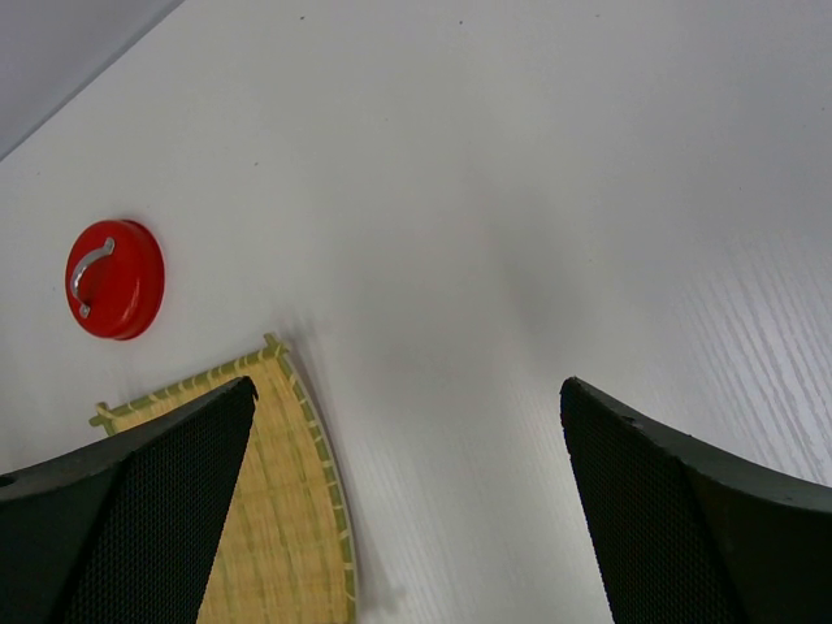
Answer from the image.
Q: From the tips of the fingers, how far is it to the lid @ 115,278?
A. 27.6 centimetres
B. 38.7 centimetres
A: B
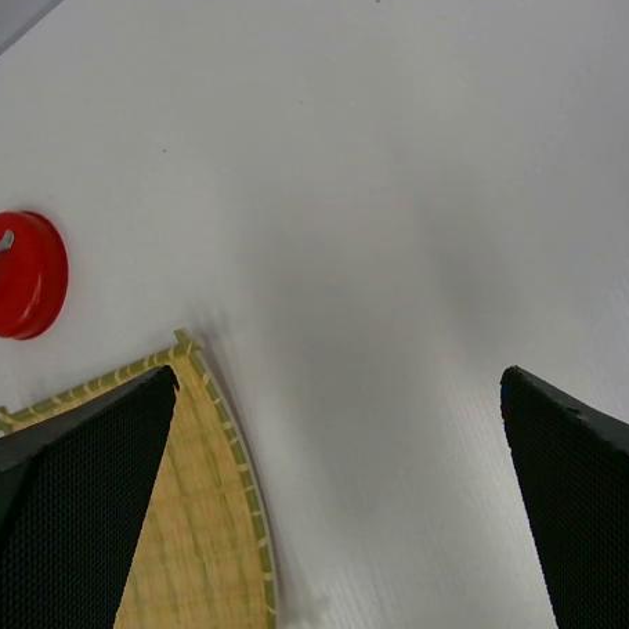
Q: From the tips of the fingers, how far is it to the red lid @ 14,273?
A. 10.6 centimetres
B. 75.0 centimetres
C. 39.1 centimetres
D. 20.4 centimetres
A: C
